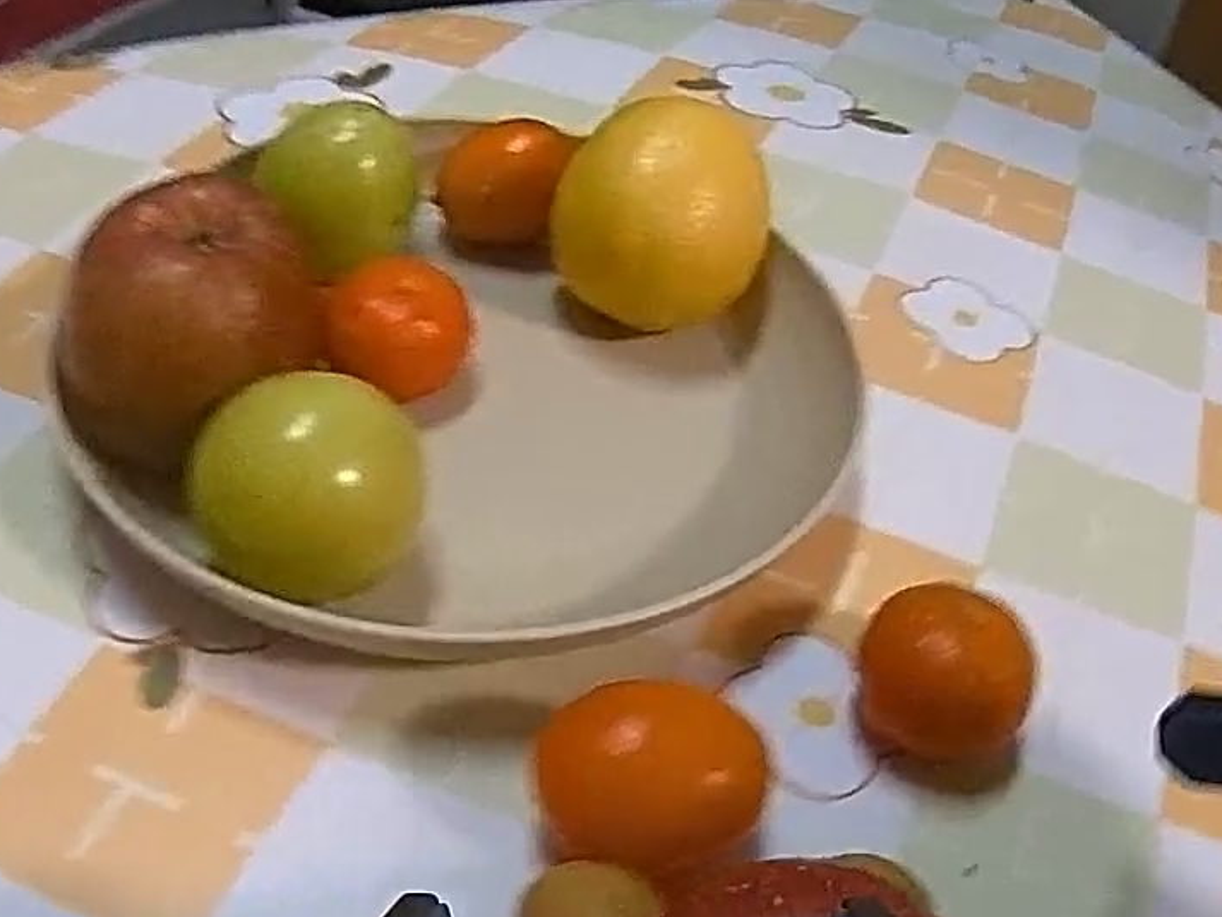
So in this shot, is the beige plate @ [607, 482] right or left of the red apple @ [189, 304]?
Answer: Right
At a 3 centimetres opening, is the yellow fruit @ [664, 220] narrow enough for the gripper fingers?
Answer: No
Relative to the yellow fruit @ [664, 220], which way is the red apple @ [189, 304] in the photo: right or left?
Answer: Left
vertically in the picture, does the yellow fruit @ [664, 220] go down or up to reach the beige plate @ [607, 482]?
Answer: Down
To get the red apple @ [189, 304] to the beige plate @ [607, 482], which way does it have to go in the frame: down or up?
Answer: Down
